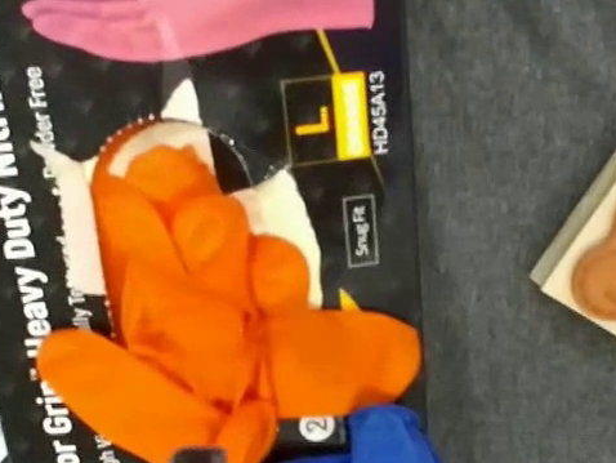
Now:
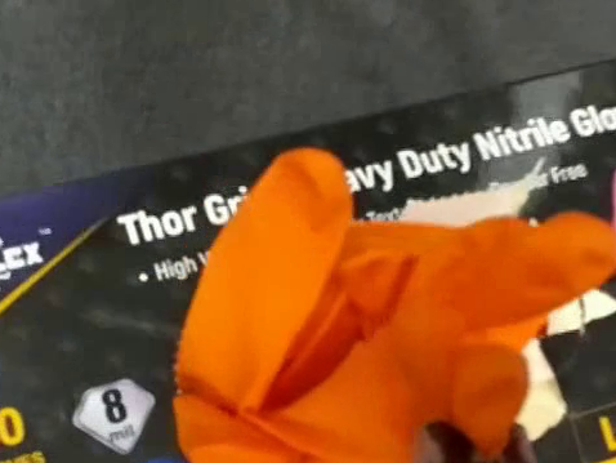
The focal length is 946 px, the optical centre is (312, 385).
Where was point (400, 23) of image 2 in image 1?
out of view
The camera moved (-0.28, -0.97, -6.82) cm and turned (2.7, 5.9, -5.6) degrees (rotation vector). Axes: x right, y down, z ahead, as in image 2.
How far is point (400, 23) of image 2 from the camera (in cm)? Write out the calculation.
Same point in image 1: out of view, so can't triangulate
Estimated depth ≈ 35.2 cm
